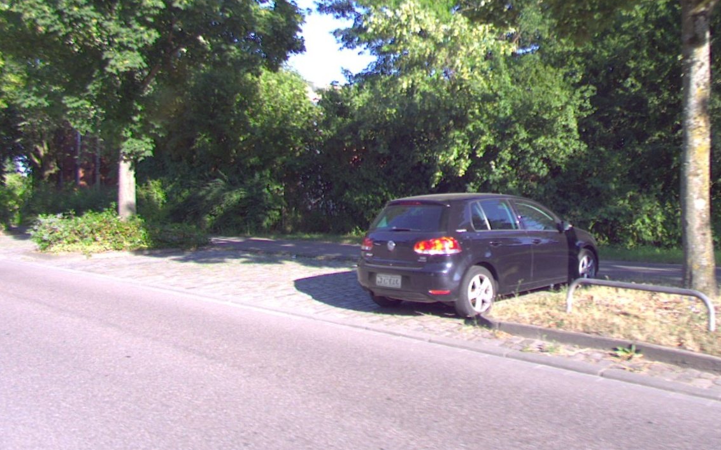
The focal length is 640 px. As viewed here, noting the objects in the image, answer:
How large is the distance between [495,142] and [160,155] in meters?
17.7

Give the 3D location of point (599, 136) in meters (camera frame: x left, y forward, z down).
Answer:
(-6.58, 16.76, -2.35)

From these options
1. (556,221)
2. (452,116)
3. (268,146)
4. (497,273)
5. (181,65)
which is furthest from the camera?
(268,146)

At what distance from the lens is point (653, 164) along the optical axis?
14.5 m

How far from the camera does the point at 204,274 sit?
43.6 feet

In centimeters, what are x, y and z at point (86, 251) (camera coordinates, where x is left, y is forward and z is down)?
(682, 1728, 62)

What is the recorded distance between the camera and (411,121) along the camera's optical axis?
58.9ft

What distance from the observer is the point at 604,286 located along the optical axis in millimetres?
9431

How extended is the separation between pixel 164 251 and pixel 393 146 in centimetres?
702

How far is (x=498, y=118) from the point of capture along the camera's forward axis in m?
17.7

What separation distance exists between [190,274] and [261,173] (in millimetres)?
10681

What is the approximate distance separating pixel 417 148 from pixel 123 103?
842 centimetres

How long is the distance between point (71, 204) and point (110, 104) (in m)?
18.7

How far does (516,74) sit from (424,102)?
4.10 m

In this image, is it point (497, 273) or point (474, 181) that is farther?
point (474, 181)

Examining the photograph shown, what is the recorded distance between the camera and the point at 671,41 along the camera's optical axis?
45.4 feet

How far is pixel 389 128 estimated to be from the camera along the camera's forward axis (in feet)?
63.5

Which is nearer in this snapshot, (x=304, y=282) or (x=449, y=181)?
(x=304, y=282)

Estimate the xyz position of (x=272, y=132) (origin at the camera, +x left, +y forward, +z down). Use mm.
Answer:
(3218, 24334, -3388)

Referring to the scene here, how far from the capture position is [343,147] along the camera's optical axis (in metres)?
20.6

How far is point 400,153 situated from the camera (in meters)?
19.2

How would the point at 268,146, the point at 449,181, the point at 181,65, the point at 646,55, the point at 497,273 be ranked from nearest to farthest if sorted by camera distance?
the point at 497,273
the point at 646,55
the point at 449,181
the point at 181,65
the point at 268,146

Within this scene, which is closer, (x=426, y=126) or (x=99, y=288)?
(x=99, y=288)
